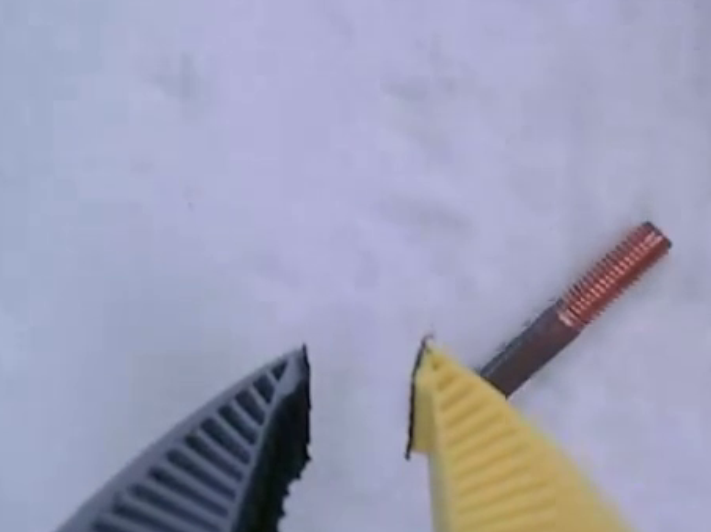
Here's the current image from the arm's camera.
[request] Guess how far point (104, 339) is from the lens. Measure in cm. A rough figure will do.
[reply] 22 cm
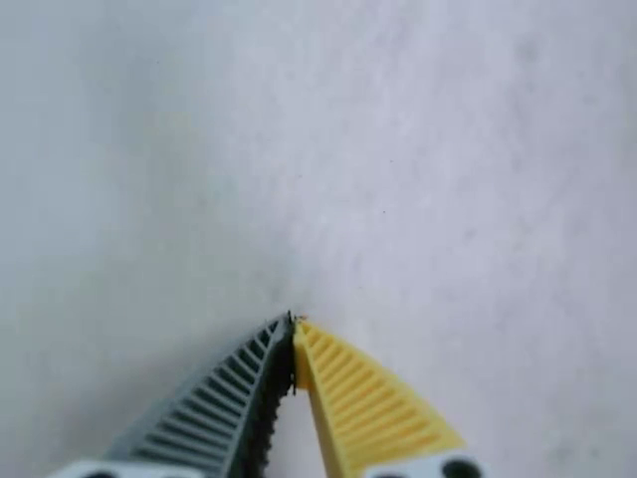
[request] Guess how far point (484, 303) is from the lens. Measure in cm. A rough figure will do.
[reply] 14 cm
